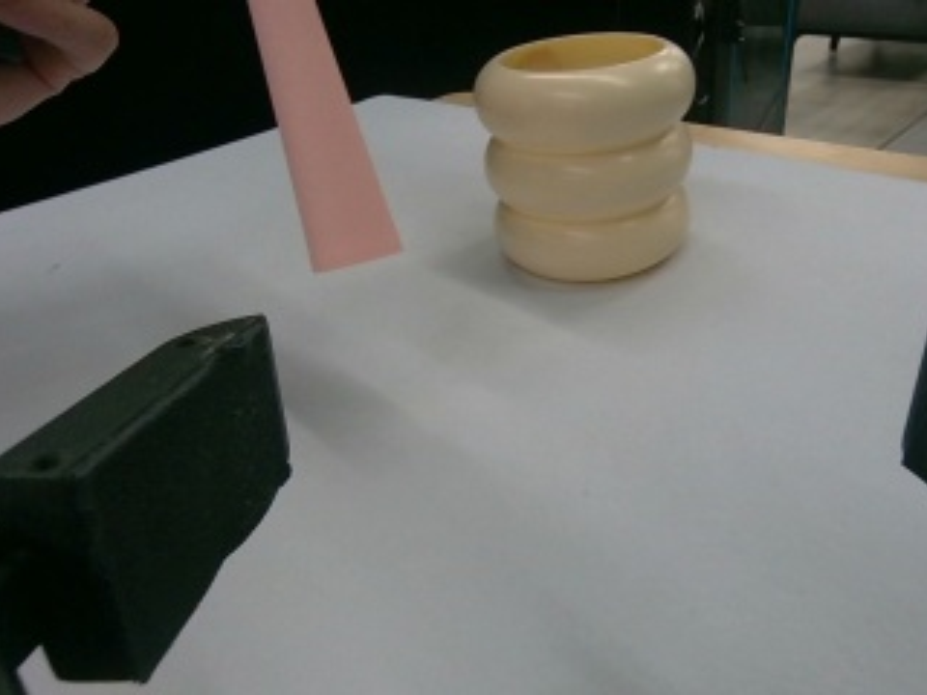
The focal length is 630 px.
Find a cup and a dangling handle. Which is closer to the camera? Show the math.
Cup: pixel (586, 154), depth ≈ 27.5 cm
Dangling handle: pixel (320, 143), depth ≈ 20.6 cm
Depths: 20.6 < 27.5
Closer: dangling handle
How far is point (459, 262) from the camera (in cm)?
34.6
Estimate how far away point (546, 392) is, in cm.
24.9
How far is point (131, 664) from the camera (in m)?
0.061
